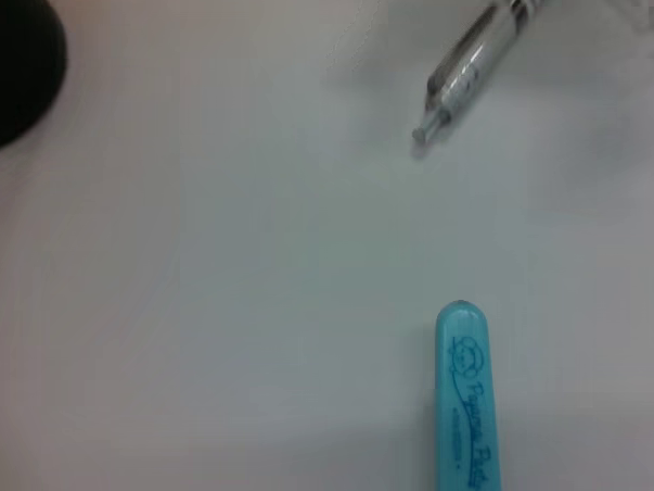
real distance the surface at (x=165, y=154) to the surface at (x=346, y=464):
13.0 centimetres
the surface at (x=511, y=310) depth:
22.7 centimetres
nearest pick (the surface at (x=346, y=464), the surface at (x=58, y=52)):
the surface at (x=346, y=464)
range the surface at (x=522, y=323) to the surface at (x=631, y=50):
11.1 centimetres
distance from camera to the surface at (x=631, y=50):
25.0 centimetres
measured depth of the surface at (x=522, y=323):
22.6 centimetres
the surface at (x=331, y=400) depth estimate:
22.3 centimetres
